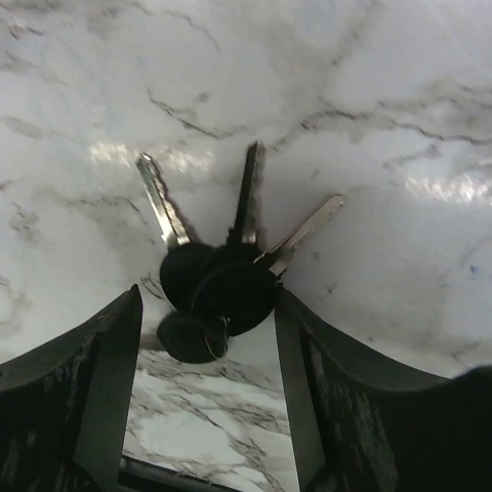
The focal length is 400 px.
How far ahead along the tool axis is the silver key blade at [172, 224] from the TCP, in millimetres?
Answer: 21
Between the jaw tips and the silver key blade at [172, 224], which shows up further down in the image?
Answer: the jaw tips
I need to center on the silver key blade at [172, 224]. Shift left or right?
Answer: left
